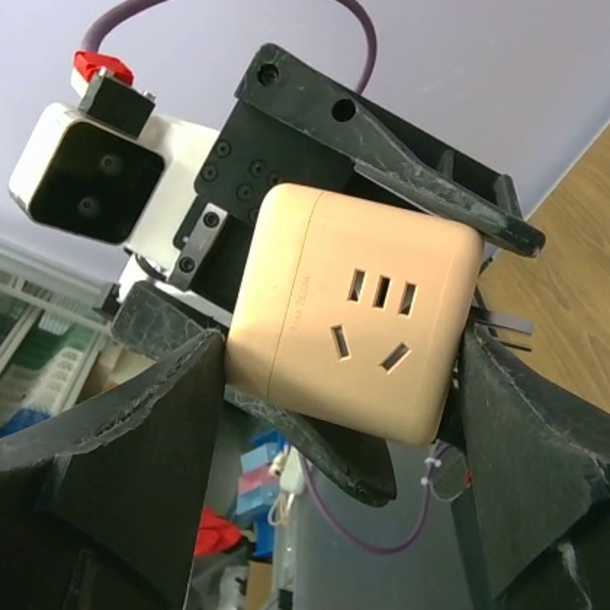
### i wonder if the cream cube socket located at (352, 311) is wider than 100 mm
no

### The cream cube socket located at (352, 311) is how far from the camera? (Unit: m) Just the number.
0.141

